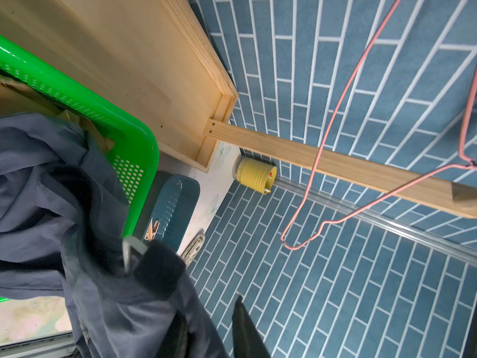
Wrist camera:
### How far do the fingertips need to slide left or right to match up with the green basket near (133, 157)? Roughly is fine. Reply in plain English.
From here, 141 millimeters left.

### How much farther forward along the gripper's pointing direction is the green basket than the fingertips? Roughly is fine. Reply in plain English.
Still 288 millimeters.

